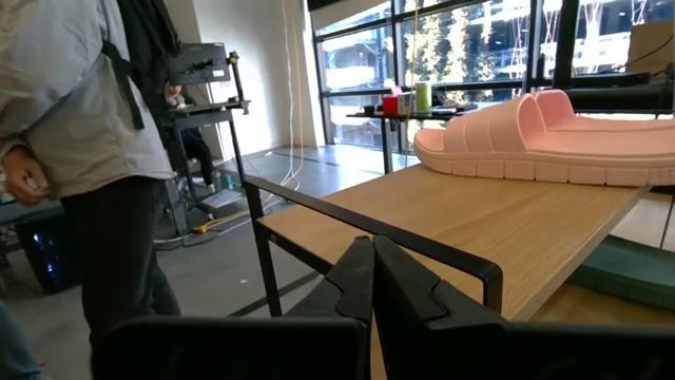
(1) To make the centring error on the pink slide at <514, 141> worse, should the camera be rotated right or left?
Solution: left
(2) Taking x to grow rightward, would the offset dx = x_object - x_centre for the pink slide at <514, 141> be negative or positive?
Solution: positive
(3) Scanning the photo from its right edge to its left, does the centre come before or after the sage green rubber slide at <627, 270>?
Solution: after
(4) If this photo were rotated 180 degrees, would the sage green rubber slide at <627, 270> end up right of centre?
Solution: no
